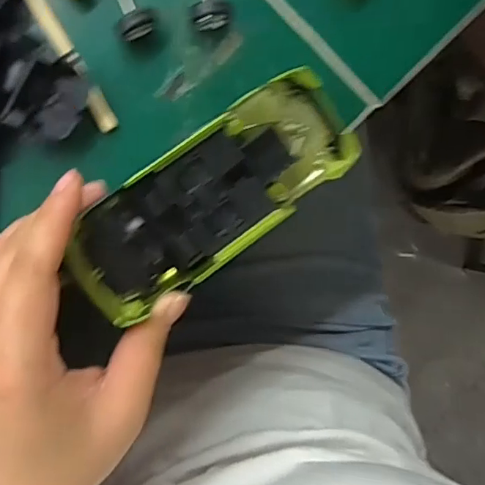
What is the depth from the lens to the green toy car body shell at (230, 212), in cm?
23.3
